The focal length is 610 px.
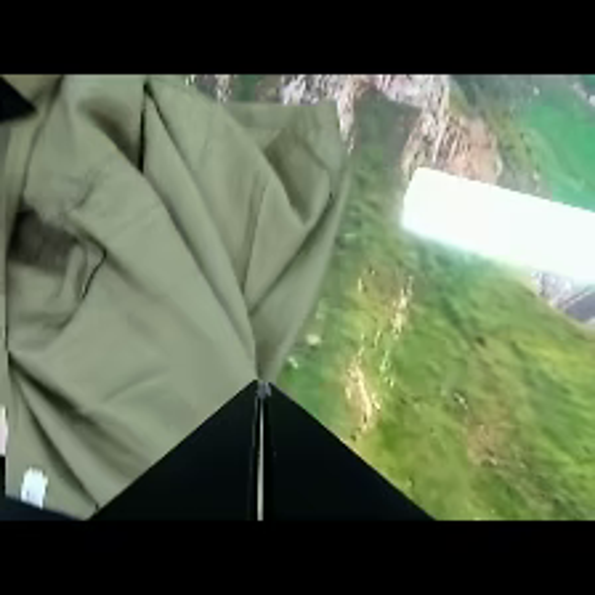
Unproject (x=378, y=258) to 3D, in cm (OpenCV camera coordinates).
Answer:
(8.4, -4.9, 42.2)

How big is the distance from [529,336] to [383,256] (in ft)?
0.353

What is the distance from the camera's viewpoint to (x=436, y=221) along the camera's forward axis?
417mm

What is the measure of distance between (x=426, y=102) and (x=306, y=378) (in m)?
0.215

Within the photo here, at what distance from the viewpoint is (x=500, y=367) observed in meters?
0.393

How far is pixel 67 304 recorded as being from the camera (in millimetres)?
442

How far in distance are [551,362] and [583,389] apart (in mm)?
24

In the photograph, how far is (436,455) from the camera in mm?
392

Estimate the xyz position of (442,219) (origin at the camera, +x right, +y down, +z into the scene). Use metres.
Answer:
(0.126, -0.076, 0.417)

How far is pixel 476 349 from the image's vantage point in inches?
15.66

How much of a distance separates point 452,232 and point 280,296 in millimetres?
125

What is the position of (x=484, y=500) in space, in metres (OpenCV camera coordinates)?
(0.142, 0.107, 0.382)

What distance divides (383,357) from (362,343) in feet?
0.055

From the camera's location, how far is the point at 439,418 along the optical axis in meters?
0.396

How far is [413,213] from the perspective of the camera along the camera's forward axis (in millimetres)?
422

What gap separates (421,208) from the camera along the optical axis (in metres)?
0.422

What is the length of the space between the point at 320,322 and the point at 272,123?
15.6cm

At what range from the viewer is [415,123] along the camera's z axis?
43.4 cm
